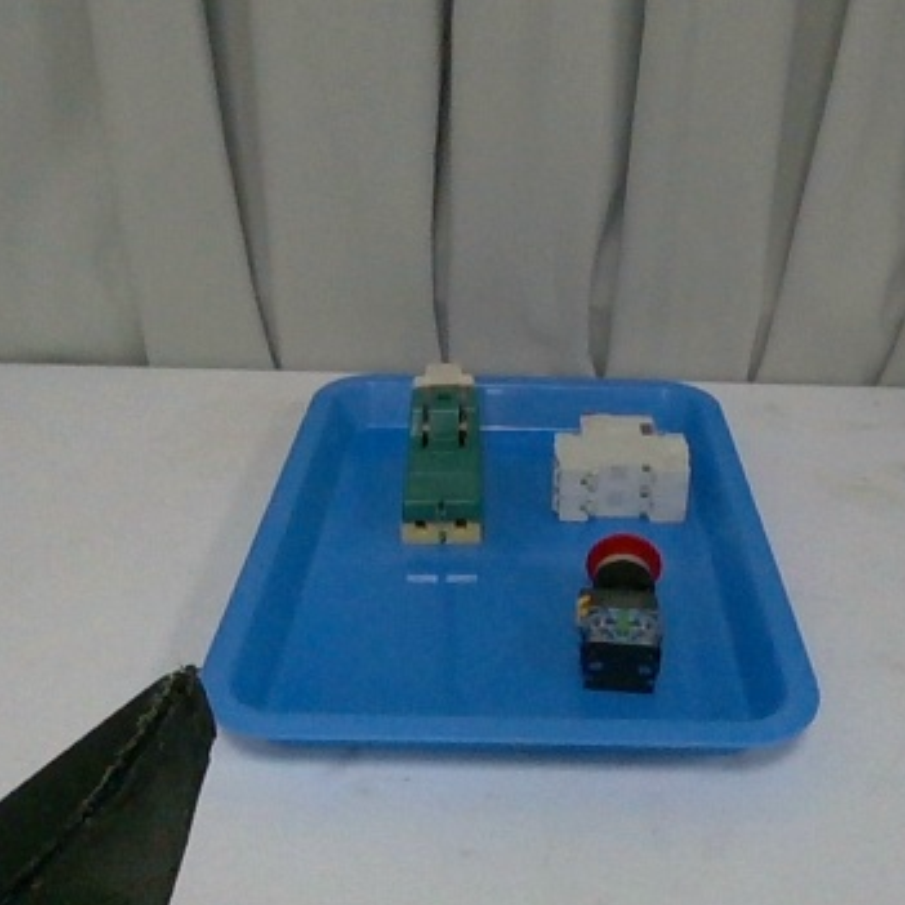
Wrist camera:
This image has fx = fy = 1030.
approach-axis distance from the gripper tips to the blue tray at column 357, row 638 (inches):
12.6
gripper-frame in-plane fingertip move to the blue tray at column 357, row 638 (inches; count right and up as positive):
[-3.4, -10.1]
